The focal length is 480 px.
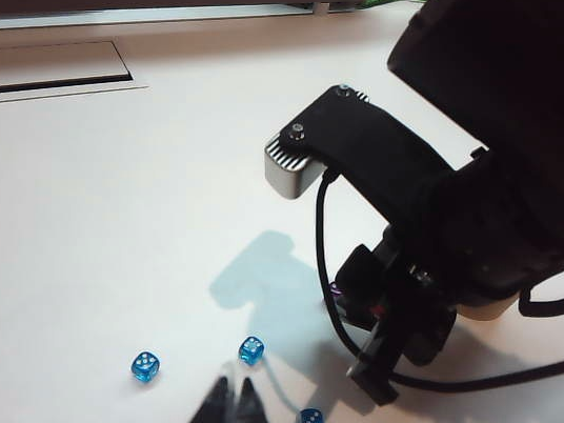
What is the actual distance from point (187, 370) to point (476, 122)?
21.0 centimetres

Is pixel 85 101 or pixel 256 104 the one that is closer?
pixel 85 101

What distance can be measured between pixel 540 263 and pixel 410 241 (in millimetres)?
51

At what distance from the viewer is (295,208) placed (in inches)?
15.63

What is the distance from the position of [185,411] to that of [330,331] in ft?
0.339

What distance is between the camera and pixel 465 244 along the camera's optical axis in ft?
0.652

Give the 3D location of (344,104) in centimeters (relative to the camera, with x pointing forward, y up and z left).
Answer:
(23.4, 5.2, -3.1)

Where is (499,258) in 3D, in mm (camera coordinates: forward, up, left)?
(191, -19, -86)

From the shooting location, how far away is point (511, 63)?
0.439 ft

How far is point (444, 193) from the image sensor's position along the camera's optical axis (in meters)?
0.207

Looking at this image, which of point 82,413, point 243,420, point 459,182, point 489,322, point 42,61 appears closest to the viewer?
point 243,420

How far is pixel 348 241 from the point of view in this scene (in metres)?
0.378

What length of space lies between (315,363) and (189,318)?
0.084m

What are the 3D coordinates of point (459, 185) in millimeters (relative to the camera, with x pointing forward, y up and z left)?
(201, 11, -74)

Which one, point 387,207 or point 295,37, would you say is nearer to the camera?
point 387,207

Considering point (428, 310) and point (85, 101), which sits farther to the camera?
point (85, 101)

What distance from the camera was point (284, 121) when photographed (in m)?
0.491

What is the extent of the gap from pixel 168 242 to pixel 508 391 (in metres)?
0.246

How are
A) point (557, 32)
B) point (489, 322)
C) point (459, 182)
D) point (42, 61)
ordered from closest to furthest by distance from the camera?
point (557, 32) → point (459, 182) → point (489, 322) → point (42, 61)

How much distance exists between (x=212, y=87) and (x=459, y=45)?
410 mm

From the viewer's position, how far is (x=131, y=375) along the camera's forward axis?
0.273 m

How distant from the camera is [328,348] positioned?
30.5 centimetres

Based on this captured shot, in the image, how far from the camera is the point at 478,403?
0.962ft
